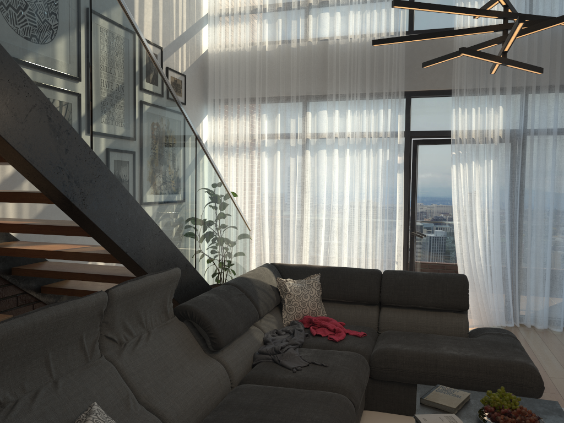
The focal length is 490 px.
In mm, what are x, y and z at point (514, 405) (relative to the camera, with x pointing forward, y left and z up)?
(2261, -1077, -896)

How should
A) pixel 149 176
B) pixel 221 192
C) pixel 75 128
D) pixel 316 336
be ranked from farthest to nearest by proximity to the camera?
pixel 221 192
pixel 316 336
pixel 149 176
pixel 75 128

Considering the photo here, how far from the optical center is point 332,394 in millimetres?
2397

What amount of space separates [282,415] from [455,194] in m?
3.64

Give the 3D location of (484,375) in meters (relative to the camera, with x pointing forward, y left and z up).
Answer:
(2.88, -1.19, -0.97)

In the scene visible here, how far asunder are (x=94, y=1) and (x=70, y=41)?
0.89 feet

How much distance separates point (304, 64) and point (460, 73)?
1.68 metres

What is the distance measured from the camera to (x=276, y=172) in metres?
5.79

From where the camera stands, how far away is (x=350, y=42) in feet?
18.1

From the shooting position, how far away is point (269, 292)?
360cm

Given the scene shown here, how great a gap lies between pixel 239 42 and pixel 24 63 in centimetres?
420

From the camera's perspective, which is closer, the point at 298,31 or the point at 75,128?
the point at 75,128

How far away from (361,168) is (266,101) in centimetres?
134

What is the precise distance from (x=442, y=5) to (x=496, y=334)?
2393mm

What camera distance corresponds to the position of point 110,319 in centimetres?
214

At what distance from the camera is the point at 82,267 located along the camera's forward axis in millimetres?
3279

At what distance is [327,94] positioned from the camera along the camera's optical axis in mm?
5611

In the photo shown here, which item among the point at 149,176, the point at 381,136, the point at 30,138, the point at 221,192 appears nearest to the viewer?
the point at 30,138

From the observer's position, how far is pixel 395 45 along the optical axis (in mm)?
5215

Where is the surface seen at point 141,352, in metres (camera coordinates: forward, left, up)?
(2.26, 0.65, -0.65)

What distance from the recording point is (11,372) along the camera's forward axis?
165 cm

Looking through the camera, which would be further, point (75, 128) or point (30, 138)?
point (75, 128)

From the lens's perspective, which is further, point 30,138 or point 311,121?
point 311,121
